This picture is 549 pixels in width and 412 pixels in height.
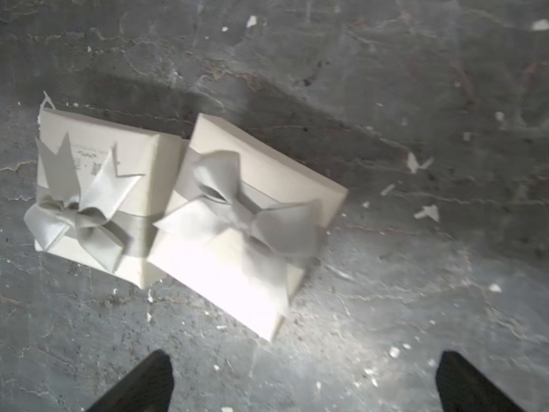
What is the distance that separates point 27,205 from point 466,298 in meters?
0.289

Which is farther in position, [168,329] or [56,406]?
[56,406]

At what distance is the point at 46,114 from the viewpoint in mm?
163

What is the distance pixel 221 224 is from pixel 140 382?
0.200ft

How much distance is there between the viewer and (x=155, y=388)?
89mm

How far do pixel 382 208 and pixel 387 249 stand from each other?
2.0 centimetres

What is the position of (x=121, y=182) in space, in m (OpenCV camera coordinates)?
(-0.072, -0.011, 0.150)

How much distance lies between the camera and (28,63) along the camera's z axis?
21.3cm

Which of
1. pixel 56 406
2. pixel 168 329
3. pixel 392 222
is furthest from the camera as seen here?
pixel 56 406

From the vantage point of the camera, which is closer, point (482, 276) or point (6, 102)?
point (482, 276)

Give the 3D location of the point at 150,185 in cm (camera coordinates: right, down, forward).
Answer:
(-5.8, -0.9, 14.6)

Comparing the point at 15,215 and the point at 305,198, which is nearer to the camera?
the point at 305,198

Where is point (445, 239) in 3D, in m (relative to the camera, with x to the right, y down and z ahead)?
(0.085, 0.016, 0.134)

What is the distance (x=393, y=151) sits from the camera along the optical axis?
138 millimetres

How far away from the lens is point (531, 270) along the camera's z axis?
0.123m

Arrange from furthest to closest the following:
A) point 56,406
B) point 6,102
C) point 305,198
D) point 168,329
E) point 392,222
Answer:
1. point 56,406
2. point 6,102
3. point 168,329
4. point 392,222
5. point 305,198

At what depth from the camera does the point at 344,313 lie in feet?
0.516

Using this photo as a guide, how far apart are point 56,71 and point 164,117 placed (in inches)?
3.37

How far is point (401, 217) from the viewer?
141 mm

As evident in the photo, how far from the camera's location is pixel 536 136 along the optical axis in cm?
11.6

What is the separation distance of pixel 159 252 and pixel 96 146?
58mm

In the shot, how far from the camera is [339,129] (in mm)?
146

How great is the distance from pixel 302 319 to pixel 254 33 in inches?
5.88
